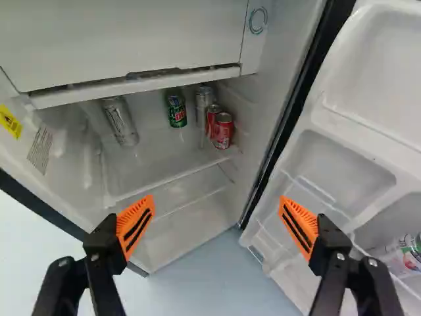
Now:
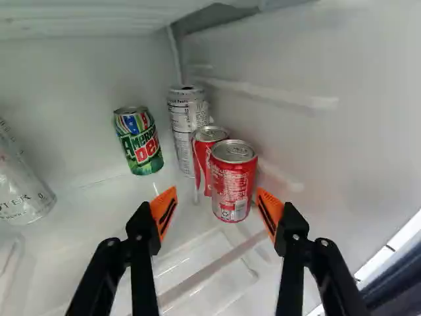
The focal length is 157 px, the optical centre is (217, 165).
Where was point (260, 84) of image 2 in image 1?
[236, 92]
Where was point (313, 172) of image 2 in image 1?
[250, 127]
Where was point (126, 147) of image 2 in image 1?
[171, 112]
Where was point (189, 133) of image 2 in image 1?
[204, 107]
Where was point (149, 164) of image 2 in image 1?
[181, 122]
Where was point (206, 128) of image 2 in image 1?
[212, 105]
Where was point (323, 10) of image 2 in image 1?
[251, 77]
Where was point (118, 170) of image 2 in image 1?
[163, 124]
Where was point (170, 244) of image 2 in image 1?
[188, 167]
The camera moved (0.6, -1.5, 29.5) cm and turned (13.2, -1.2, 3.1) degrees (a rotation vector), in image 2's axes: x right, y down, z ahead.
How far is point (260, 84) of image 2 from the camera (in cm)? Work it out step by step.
In image 1: (236, 92)
Lens distortion: small
Corrected for the turn = (236, 92) rotated by (-13.2, 1.2, -3.1) degrees = (235, 131)
Parallax in y = 131 − 84 = 47 px
Pixels from centre = 131 − 165 = -34 px
Depth = (focal length × move down − pixels from centre × move ahead) / parallax = (157 × (-1.5) − (-34) × 29.5) / 47 = (-235.5 − (-1003)) / 47 = 767.5 / 47 = 16.3 cm
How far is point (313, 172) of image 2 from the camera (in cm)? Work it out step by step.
In image 1: (250, 127)
Lens distortion: small
Corrected for the turn = (250, 127) rotated by (-13.2, 1.2, -3.1) degrees = (251, 162)
Parallax in x = 251 − 313 = -62 px
Pixels from centre = 251 − 217 = 34 px
Depth = (focal length × move right − pixels from centre × move ahead) / parallax = (157 × 0.6 − 34 × 29.5) / (-62) = (94.2 − 1003) / (-62) = -908.8 / (-62) = 14.7 cm
